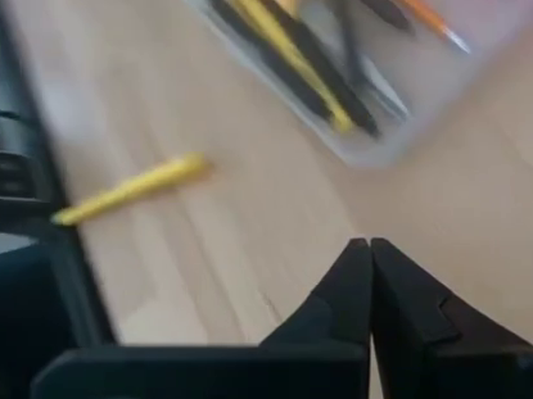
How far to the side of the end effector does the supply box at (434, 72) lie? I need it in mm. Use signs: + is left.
-47
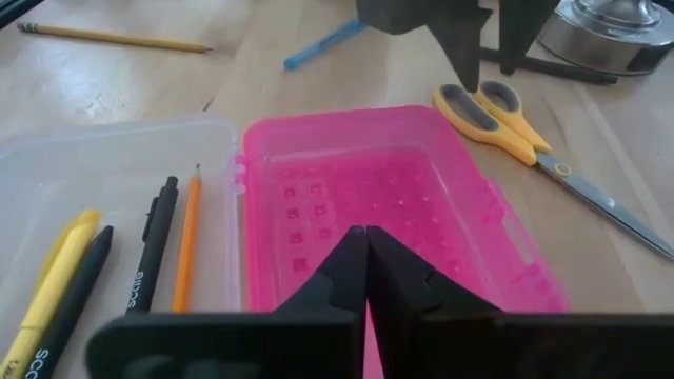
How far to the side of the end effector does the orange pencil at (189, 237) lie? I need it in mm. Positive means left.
93
